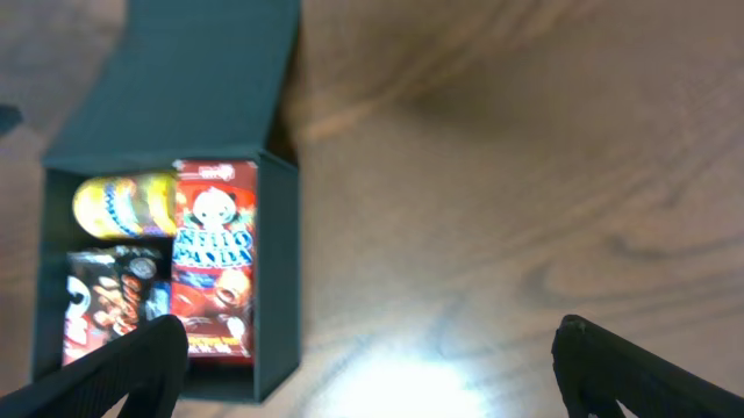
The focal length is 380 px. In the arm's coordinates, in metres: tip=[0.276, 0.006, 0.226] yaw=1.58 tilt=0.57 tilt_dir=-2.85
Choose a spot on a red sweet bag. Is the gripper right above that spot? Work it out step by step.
Red sweet bag: pixel (215, 187)
Spot straight below the gripper: (418, 279)
Error right in the picture ≈ -0.144 m
Error up in the picture ≈ 0.071 m
Picture right, in the arm's axes = (cos(yaw), sin(yaw)) = (cos(1.58), sin(1.58)) = (-0.009, 1.000)
Picture up, in the arm's axes = (-sin(yaw), cos(yaw)) = (-1.000, -0.009)
Move = error right * picture right + error up * picture up = -0.144 * (-0.009, 1.000) + 0.071 * (-1.000, -0.009) = (-0.070, -0.145) m
Goal = tip + move = (0.276, 0.006) + (-0.070, -0.145) = (0.206, -0.139) m
Length of the move = sqrt((-0.070)^2 + (-0.145)^2) = 0.161 m
Lined up (within 0.02 m)? 0.161 >= 0.02, so no
